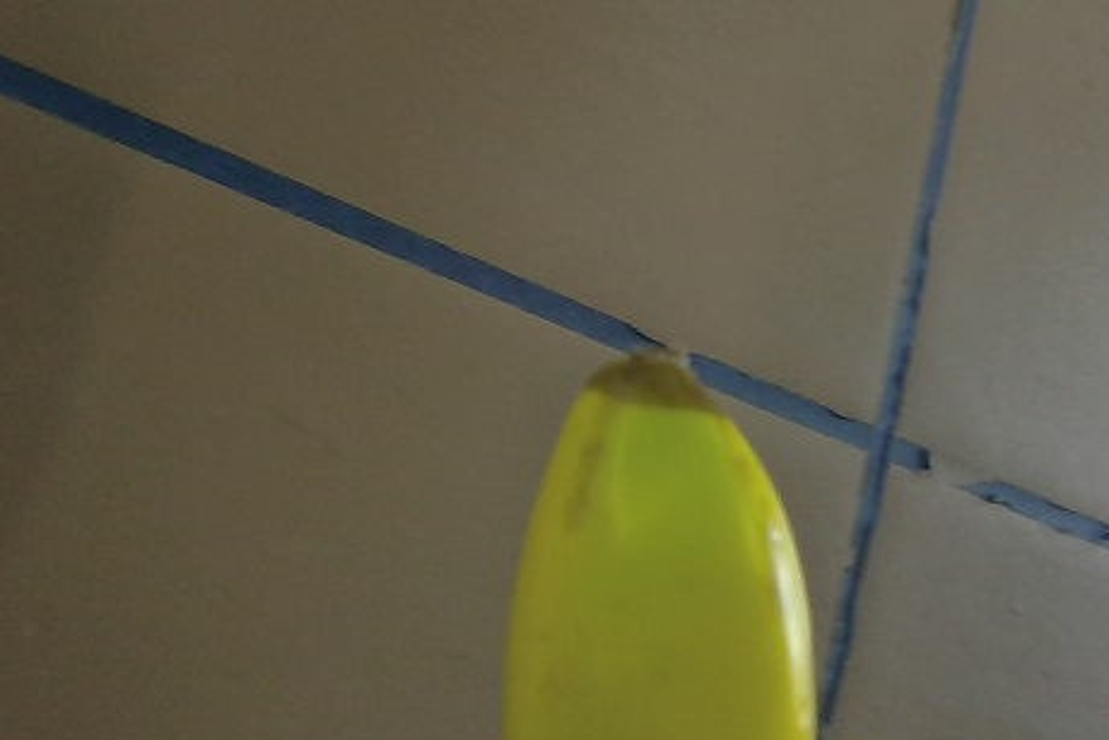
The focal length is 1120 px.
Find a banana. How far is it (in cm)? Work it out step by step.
Position in the image: (659, 656)
Edges: (514, 601), (806, 601)
Size in the image = 806 - 514 = 292 px
Real size ≈ 3.6 cm
Depth = focal length * real size / size in the image = 1120 * 3.6 / 292 = 13.8 cm
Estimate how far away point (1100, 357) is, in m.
0.479
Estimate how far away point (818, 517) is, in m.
0.409
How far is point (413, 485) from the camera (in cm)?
34.6
